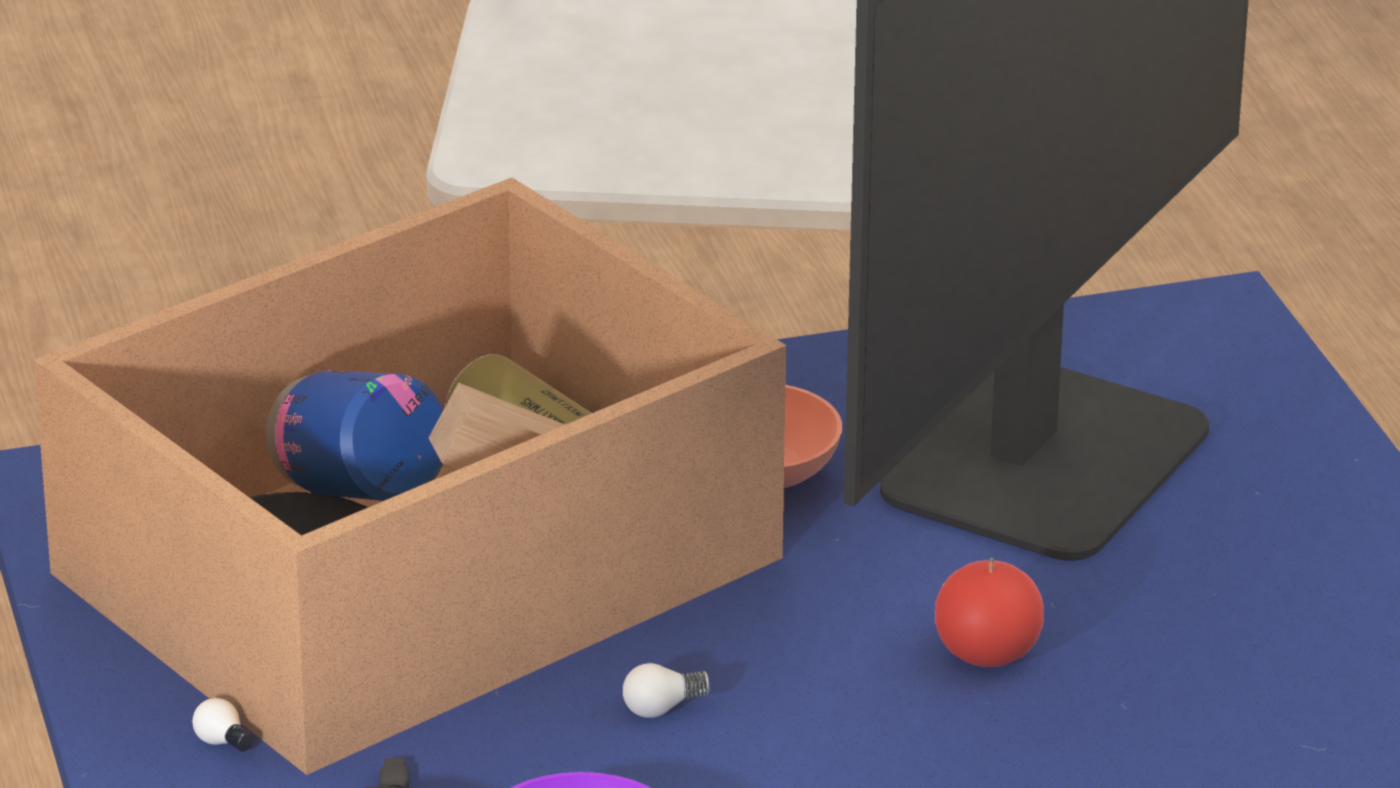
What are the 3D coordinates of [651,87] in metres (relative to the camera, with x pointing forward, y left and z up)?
(4.329, 0.045, 0.283)

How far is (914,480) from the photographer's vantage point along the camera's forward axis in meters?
3.287

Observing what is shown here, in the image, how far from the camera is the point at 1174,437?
333.8 centimetres

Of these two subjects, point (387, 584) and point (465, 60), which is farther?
point (465, 60)

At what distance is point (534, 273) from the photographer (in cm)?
332.2

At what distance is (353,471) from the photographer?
10.230ft

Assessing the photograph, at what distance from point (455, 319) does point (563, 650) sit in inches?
12.71

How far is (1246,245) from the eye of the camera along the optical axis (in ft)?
16.455

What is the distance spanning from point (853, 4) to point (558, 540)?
150.6 cm

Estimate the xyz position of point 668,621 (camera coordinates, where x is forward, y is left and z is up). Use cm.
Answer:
(315.3, 2.1, -15.3)

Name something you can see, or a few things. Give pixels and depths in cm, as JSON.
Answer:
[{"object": "bulb", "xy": [221, 725], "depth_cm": 301.0}, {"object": "plug", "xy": [394, 773], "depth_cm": 298.2}]

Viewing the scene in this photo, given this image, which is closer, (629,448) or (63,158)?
(629,448)

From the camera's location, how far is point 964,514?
325.0 cm

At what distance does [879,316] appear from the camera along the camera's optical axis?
2.992 metres

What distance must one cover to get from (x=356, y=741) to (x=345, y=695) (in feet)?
0.131

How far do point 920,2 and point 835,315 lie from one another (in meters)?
1.974

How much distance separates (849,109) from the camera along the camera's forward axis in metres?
4.294

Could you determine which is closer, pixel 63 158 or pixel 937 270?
pixel 937 270
